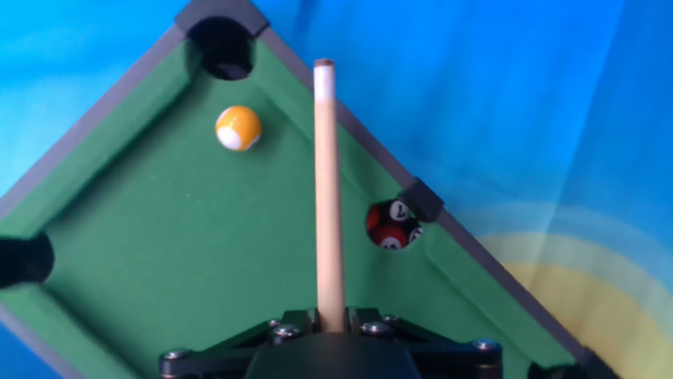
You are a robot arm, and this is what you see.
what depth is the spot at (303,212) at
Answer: ~29.5cm
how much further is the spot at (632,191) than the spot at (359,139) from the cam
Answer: ~8.1cm
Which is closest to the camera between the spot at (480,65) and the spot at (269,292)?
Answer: the spot at (269,292)
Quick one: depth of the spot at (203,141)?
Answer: ~29.0cm
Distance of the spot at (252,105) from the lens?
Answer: ~28.9cm
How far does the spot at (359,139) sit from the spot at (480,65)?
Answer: ~13.0cm
